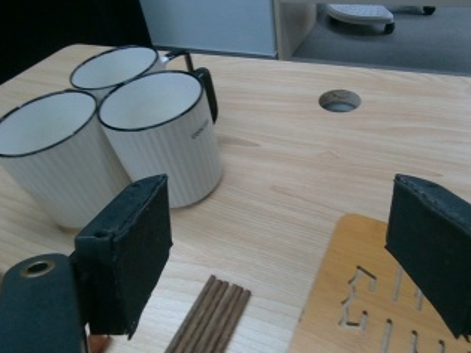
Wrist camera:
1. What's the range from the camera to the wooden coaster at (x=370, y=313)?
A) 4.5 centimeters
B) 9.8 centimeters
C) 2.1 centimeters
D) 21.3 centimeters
D) 21.3 centimeters
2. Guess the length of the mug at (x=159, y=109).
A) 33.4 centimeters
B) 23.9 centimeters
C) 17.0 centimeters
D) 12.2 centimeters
D) 12.2 centimeters
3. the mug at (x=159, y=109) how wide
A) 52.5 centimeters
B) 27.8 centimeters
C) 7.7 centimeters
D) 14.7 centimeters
C) 7.7 centimeters
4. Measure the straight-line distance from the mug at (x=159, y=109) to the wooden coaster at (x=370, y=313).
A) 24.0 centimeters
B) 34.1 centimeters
A) 24.0 centimeters
